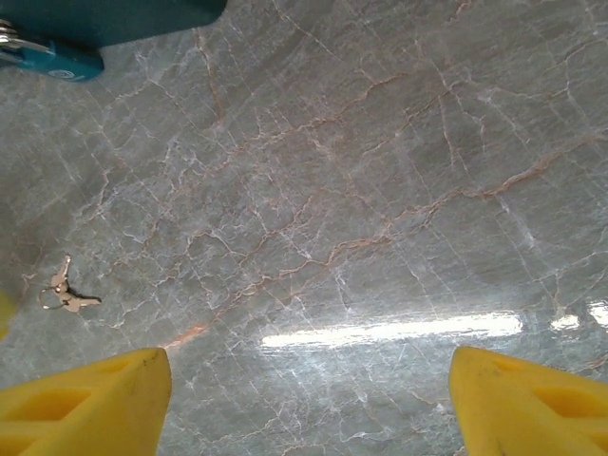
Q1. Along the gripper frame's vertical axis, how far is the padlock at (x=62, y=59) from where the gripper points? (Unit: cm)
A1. 6.7 cm up

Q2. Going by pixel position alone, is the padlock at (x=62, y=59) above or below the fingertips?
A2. above

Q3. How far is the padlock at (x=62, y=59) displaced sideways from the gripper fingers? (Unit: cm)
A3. 11.0 cm left

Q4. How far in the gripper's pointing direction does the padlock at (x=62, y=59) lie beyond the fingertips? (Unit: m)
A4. 0.111 m

